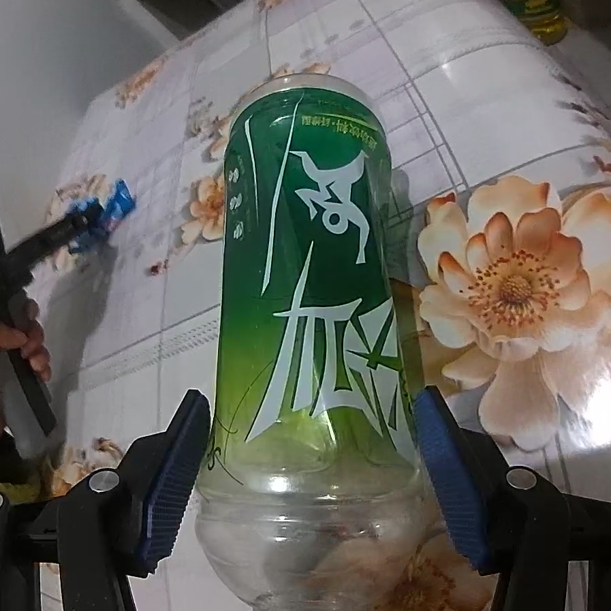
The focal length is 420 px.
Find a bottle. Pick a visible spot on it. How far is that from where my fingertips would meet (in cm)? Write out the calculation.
Where the fingertips would meet: pixel (320, 411), depth: about 12.9 cm
Bottle: pixel (310, 522), depth: about 8.5 cm
Forward = object depth - fingertip depth = 8.5 - 12.9 = -4.4 cm
Right of the fingertips: about -0.2 cm
Down from the fingertips: about 1.5 cm
Straight-line distance = sqrt(forward^2 + right^2 + down^2) = sqrt((-4.4)^2 + (-0.2)^2 + 1.5^2) = 4.7 cm
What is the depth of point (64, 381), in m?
0.304
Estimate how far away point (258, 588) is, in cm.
8.2
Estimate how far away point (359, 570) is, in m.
0.084
